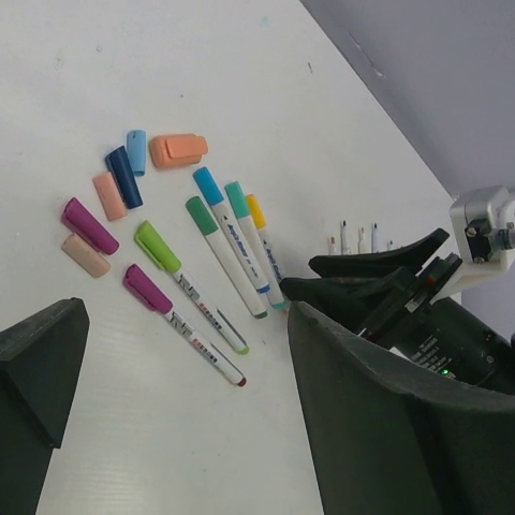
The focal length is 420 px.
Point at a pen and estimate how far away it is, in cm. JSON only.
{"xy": [135, 279], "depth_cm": 27.6}
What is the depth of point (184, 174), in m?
0.328
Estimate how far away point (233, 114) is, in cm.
37.8
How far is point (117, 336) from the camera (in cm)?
27.2
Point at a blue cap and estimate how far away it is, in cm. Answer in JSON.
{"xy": [202, 176], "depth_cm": 33.2}
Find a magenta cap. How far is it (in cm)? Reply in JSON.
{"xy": [76, 217], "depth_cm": 25.0}
